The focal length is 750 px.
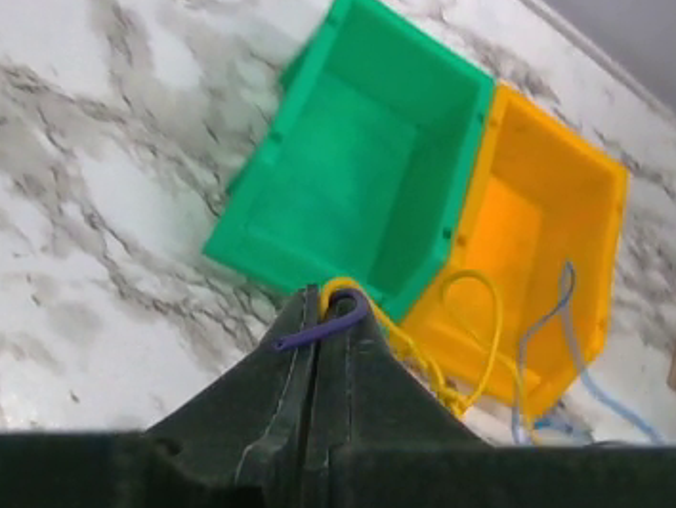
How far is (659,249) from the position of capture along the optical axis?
0.627 m

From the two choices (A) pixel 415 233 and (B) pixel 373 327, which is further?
(A) pixel 415 233

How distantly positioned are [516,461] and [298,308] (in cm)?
10.0

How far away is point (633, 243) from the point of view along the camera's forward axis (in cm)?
61.5

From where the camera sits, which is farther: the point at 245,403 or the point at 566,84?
the point at 566,84

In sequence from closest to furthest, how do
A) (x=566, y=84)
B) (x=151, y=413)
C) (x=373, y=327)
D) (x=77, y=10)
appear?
(x=373, y=327), (x=151, y=413), (x=77, y=10), (x=566, y=84)

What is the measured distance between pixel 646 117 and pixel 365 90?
1.011 feet

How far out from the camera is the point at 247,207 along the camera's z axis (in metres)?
0.402

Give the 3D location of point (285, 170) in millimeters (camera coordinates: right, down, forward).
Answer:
(-33, -53, 480)

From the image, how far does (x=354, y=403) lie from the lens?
0.293 feet

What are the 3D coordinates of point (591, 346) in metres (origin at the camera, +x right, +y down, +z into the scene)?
(0.155, 0.057, 0.457)

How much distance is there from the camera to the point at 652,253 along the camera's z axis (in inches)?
24.43

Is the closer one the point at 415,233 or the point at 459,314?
the point at 415,233

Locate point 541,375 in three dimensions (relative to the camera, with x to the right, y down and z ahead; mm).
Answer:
(131, 77, 479)

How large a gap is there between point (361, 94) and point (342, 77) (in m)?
0.019

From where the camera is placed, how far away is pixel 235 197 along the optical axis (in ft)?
1.312

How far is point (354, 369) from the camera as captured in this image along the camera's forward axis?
10.1 centimetres

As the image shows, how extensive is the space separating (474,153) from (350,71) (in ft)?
0.361

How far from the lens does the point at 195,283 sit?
0.436 metres

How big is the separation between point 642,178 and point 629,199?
3.1 centimetres

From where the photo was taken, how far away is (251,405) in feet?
0.292

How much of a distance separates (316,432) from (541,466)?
0.052 metres

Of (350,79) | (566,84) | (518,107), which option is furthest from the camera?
(566,84)
